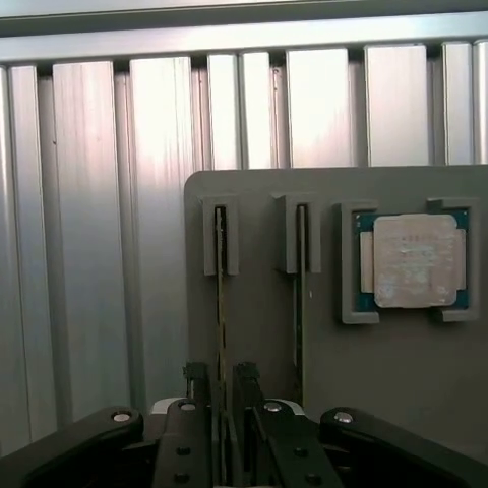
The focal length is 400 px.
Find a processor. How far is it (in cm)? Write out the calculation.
Pixel: (413, 260)
Opposite edges: (360, 261), (465, 258)
Apparent span = sqrt((465 - 360)^2 + (261 - 258)^2) = 105 px
True span ≈ 4.8 cm
Depth = focal length * true span / apparent span = 400 * 4.8 / 105 = 18.3 cm
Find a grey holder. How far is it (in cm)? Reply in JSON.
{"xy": [262, 336], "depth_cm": 19.9}
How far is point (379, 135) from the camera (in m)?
0.202
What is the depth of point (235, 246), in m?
0.176
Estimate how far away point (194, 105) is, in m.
0.207
